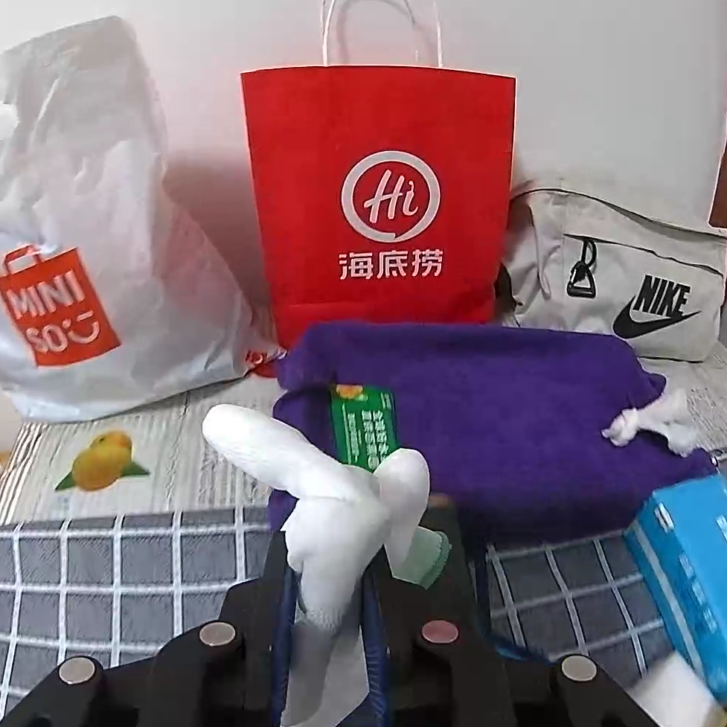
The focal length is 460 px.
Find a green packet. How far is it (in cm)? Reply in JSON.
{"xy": [361, 426], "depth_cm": 36.4}
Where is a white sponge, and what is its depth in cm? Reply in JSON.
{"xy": [666, 709], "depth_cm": 16.5}
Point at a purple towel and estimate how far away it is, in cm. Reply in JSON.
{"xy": [480, 396], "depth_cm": 39.3}
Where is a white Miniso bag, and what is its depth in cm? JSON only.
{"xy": [63, 240], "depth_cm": 25.3}
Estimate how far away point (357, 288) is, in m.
0.414
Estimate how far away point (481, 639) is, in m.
0.076
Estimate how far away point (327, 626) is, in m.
0.104
